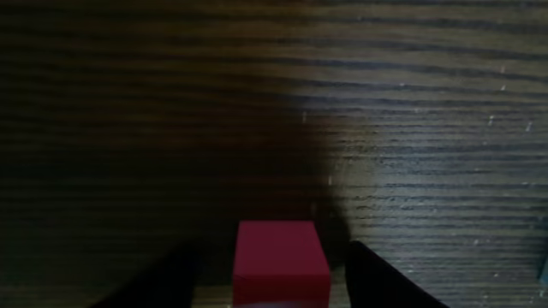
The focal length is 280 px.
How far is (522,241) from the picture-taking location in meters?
0.101

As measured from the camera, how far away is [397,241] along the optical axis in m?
0.100

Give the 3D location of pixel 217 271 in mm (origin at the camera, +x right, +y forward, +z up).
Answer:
(-19, 101, -43)

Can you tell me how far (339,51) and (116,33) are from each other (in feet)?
0.214

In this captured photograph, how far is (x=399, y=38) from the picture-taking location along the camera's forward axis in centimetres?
8.1

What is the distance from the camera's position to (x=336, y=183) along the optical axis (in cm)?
9.3

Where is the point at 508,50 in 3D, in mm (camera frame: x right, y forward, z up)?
(73, 83, 31)

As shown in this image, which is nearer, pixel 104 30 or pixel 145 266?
pixel 104 30

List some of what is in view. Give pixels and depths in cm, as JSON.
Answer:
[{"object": "red cube", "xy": [281, 262], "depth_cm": 7.6}, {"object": "wooden table", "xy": [411, 102], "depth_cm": 8.7}]

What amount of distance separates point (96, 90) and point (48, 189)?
0.126ft

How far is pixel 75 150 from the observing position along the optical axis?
88 millimetres

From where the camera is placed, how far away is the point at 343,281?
0.104m

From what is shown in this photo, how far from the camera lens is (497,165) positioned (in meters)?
0.093

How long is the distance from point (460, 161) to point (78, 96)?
4.89 inches

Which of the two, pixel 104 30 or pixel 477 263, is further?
pixel 477 263

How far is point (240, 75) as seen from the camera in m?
0.083
